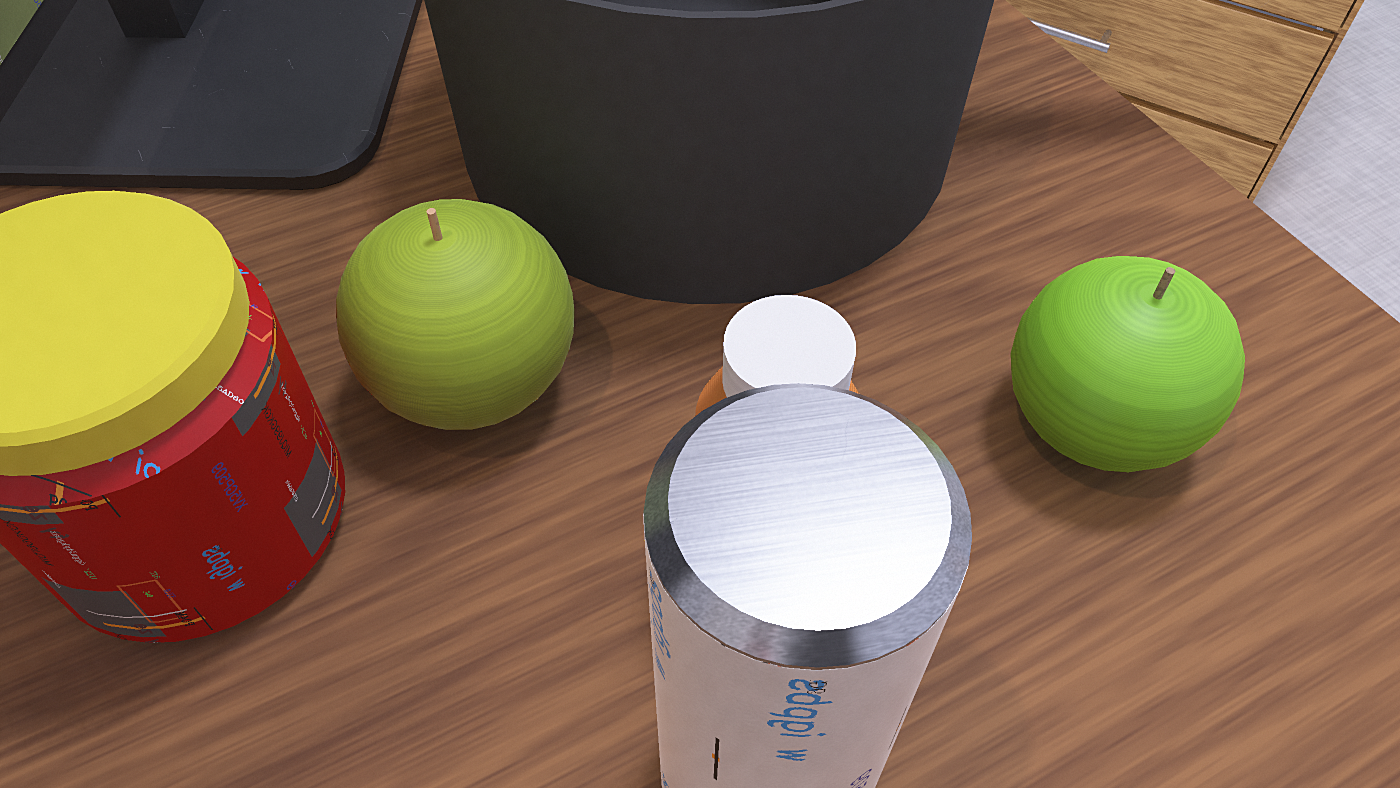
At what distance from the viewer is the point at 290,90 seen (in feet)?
1.415

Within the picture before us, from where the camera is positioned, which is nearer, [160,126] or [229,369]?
[229,369]

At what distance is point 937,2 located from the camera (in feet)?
1.005

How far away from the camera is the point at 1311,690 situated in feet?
0.962

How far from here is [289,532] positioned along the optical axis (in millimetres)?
291

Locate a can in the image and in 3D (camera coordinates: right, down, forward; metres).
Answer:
[796, 586], at (0.015, 0.029, 0.163)

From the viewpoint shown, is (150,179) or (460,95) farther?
(150,179)

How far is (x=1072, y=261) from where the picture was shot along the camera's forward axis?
1.282 ft

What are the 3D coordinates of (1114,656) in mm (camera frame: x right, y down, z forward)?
(115, 73, 299)

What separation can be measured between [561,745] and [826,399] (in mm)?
146

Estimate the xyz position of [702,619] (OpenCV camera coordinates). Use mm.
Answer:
(0, 34, 163)

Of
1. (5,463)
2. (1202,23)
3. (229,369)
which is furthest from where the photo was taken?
(1202,23)

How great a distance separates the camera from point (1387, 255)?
4.520 ft

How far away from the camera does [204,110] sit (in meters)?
0.424

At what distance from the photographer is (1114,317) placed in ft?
0.977

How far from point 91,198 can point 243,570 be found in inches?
3.96

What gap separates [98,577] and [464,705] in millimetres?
96

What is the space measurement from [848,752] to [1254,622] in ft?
0.563
